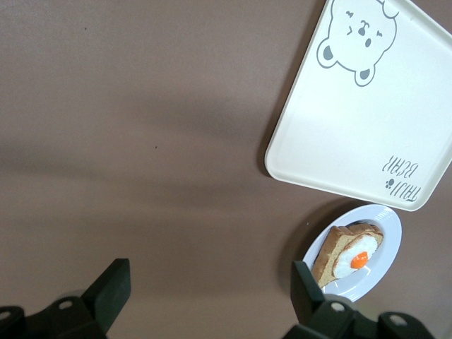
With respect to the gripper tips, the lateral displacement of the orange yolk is 23 cm to the right.
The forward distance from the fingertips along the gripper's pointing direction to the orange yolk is 27 cm.
